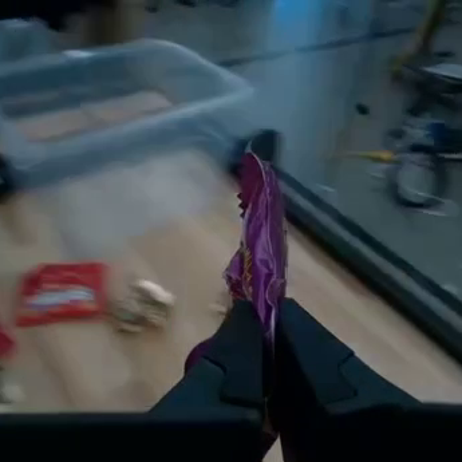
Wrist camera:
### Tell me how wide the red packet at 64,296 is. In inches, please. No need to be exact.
approximately 3 inches

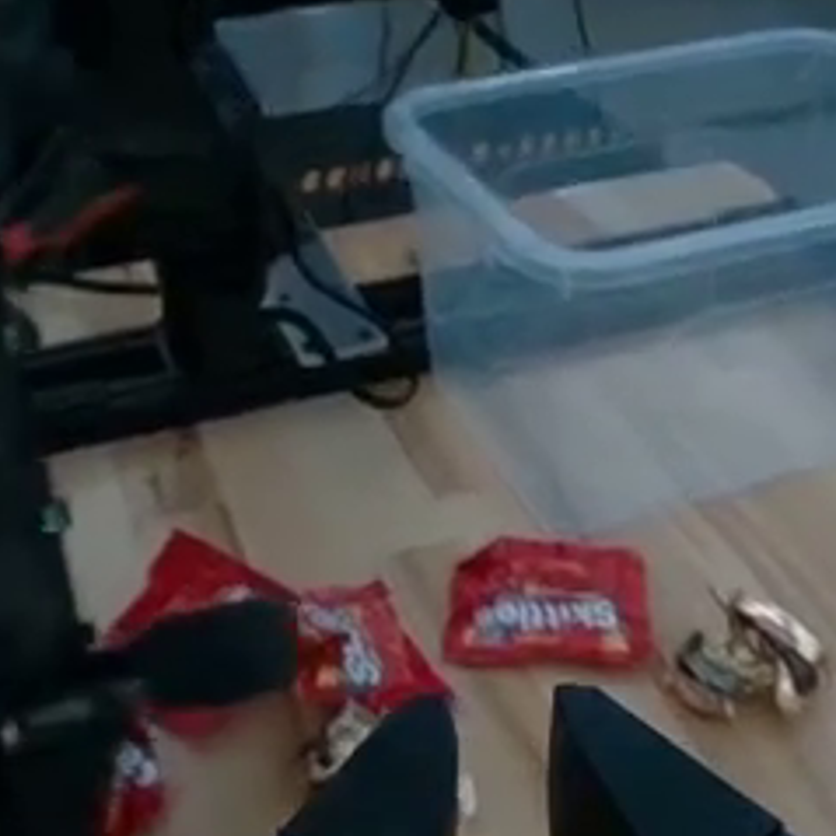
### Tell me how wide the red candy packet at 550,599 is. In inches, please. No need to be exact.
approximately 3 inches

